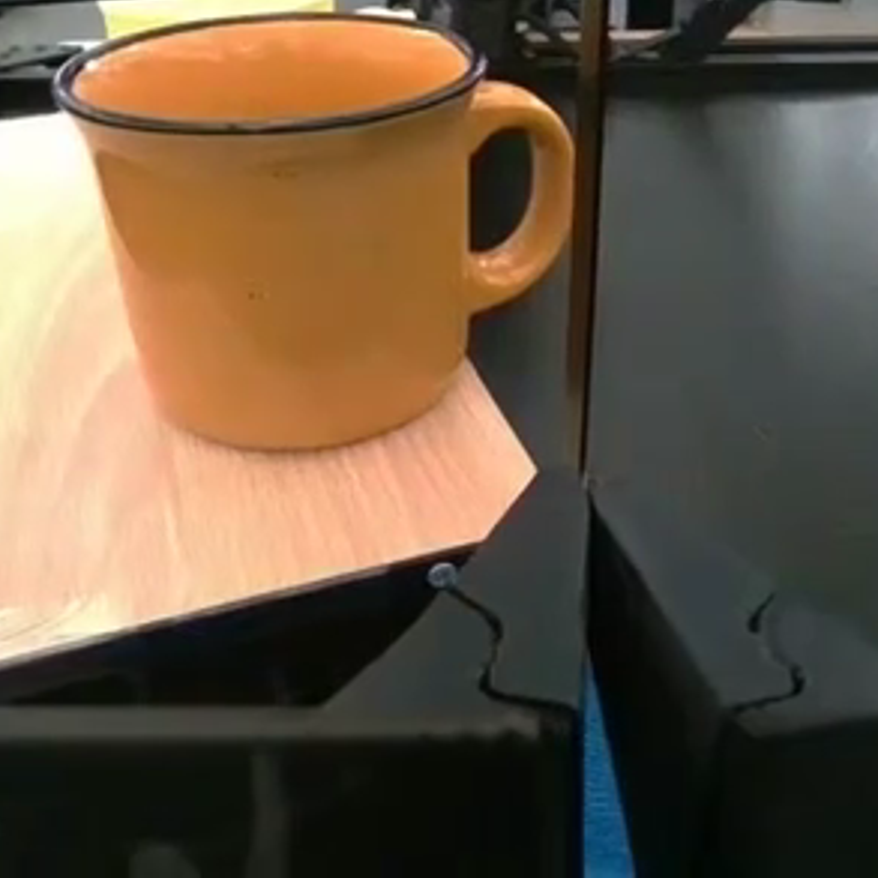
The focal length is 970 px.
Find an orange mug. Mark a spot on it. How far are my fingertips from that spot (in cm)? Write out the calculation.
Where the fingertips would meet: at (586, 517), depth ≈ 11.0 cm
Orange mug: at (304, 235), depth ≈ 24.4 cm
Ahead = object depth − fingertip depth = 24.4 − 11.0 = 13.4 cm
Right of the fingertips ≈ -5.8 cm
Down from the fingertips ≈ -4.7 cm
Straight-line distance = √(ahead² + right² + down²) = √(13.4² + (-5.8)² + (-4.7)²) = 15.3 cm
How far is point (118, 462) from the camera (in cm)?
26.8
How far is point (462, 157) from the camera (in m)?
0.27
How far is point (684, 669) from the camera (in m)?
0.07
